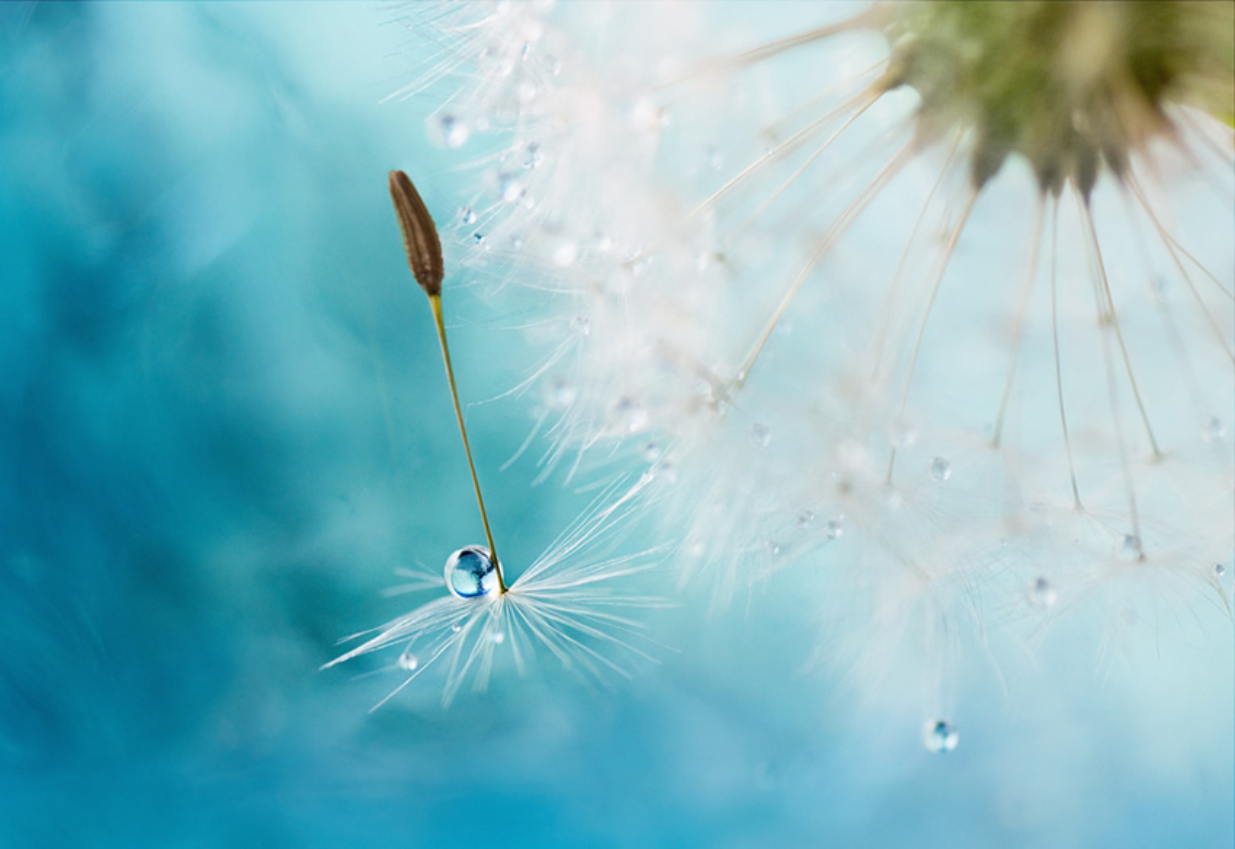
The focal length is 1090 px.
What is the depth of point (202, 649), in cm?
3.9
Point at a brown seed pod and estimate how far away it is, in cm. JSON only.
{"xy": [417, 234], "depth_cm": 2.6}
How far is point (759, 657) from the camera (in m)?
0.039
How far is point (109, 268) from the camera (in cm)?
3.8
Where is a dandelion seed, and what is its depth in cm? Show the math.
Pixel: (478, 577)
Endpoints: (400, 172), (565, 665)
Apparent size = sqrt((565 - 400)^2 + (665 - 172)^2) = 520 px
True size ≈ 1.6 cm
Distance = focal length * true size / apparent size = 1090 * 1.6 / 520 = 3.4 cm
